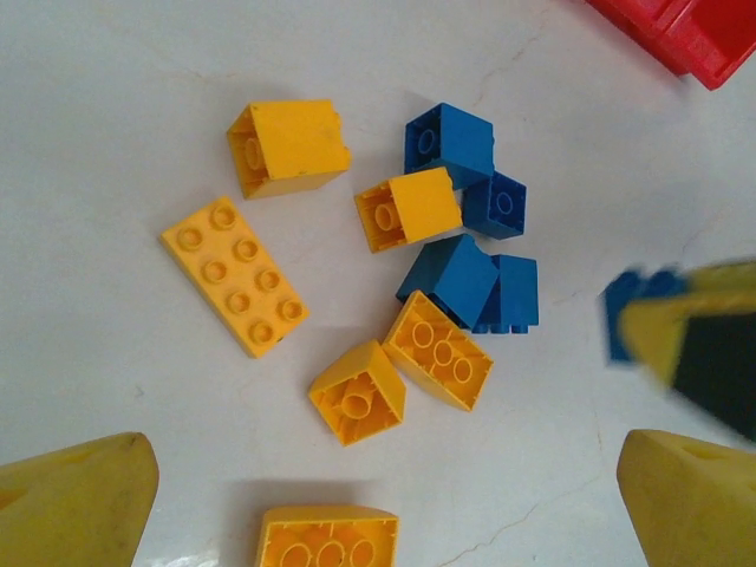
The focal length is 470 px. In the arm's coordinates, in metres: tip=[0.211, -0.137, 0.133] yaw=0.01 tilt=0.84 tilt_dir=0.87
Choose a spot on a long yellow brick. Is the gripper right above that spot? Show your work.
Long yellow brick: at (234, 275)
Spot straight below the gripper: (215, 405)
Gap right in the image ≈ 0.004 m
Gap up in the image ≈ 0.053 m
Image right, in the arm's axes = (cos(yaw), sin(yaw)) = (cos(0.01), sin(0.01)) = (1.000, 0.010)
Image up, in the arm's axes = (-sin(yaw), cos(yaw)) = (-0.010, 1.000)
Move = gap right × image right + gap up × image up = 0.004 × (1.000, 0.010) + 0.053 × (-0.010, 1.000) = (0.003, 0.053) m
New position = tip + move = (0.211, -0.137) + (0.003, 0.053) = (0.214, -0.084) m
Distance to move = √(0.003² + 0.053²) = 0.053 m
Lined up (within 0.02 m)? 0.053 ≥ 0.02, so no
